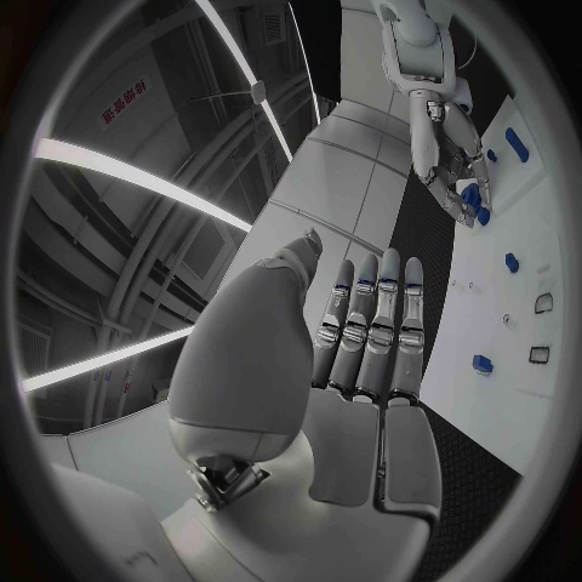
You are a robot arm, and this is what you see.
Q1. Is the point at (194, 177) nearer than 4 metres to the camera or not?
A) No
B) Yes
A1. B) Yes

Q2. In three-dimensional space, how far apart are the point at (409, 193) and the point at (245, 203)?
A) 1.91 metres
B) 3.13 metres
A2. B) 3.13 metres

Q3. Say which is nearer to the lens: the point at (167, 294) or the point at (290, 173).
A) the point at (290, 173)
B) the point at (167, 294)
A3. A) the point at (290, 173)

